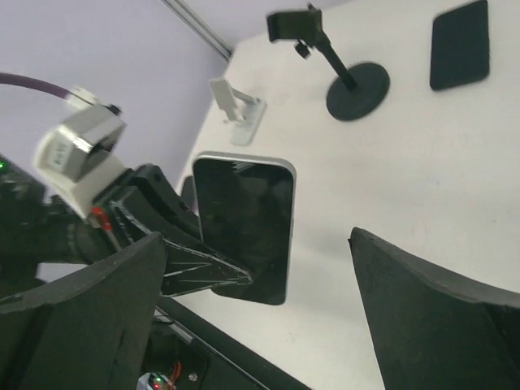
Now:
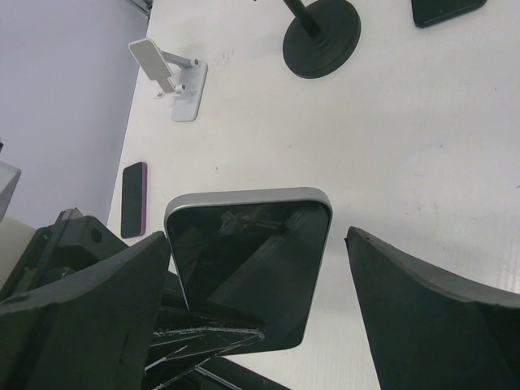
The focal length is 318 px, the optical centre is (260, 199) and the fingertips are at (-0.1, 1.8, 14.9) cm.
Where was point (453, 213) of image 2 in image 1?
[440, 237]
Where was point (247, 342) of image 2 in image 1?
[239, 281]
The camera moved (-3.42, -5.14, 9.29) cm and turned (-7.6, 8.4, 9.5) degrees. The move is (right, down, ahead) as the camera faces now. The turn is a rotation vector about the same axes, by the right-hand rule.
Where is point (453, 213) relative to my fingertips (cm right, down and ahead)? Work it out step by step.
Match in image 1: (440, 237)
Lens distortion: small
Corrected for the turn = (440, 237) rotated by (7.6, -8.4, -9.5) degrees = (383, 169)
Parallax in x = 383 − 453 = -70 px
Pixels from centre = 383 − 260 = 123 px
Depth = (focal length × move right − pixels from centre × move ahead) / parallax = (318 × (-3.42) − 123 × 9.29) / (-70) = (-1087.56 − 1142.67) / (-70) = -2230.23 / (-70) = 31.9 cm
Right of the camera ≈ 19.6 cm
Down from the camera ≈ 1.4 cm
From the fingertips = (right, down, depth) − fingertips = (19.6, 1.4, 31.9) − (-0.1, 1.8, 14.9) = (19.7, -0.4, 17.0) cm
Between the fingers? no
